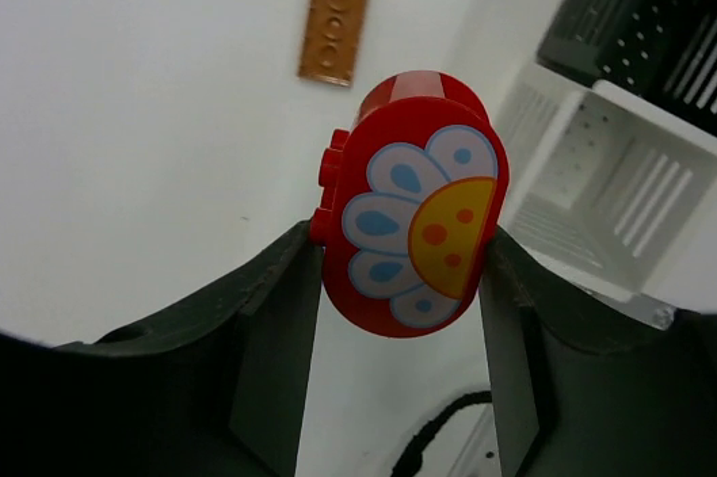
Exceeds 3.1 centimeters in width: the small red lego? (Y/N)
Y

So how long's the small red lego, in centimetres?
The actual length of the small red lego is close to 7.1 centimeters.

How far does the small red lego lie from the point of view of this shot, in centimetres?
The distance from the camera to the small red lego comes out to 12.7 centimeters.

